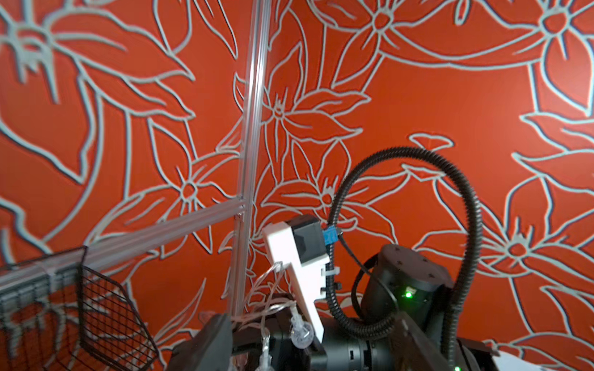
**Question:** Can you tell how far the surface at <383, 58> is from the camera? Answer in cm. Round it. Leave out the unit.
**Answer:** 51

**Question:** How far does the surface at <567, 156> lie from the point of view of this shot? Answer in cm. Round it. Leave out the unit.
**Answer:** 41

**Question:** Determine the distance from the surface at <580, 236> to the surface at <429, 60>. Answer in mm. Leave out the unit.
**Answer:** 416

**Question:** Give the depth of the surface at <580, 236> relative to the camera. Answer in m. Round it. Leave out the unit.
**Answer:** 0.41

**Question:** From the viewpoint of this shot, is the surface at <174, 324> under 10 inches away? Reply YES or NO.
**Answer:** NO.

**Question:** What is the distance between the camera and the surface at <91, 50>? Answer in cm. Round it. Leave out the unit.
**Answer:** 34

